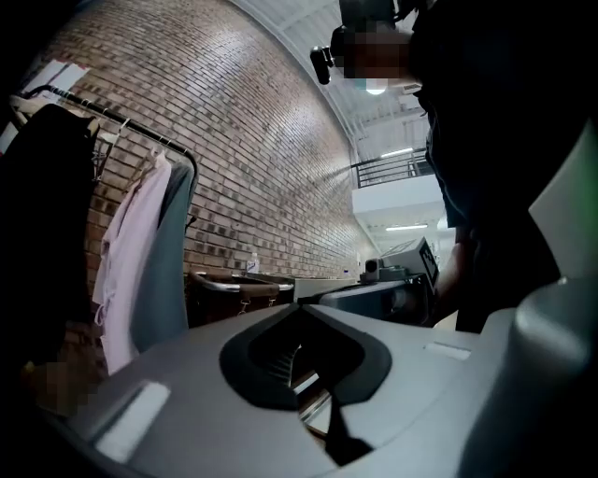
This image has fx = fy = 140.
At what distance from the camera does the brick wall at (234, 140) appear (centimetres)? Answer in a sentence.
The brick wall at (234, 140) sits 83.4 cm from the camera.
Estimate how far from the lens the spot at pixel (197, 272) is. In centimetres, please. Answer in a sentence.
The distance from the camera to the spot at pixel (197, 272) is 62.8 cm.
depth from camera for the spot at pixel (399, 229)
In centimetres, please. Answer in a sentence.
Seen from the camera, the spot at pixel (399, 229) lies at a depth of 359.9 cm.
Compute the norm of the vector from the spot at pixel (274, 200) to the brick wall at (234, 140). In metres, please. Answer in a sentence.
Taking depth into account, the spot at pixel (274, 200) and the brick wall at (234, 140) are 0.548 m apart.
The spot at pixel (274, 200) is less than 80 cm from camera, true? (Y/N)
N
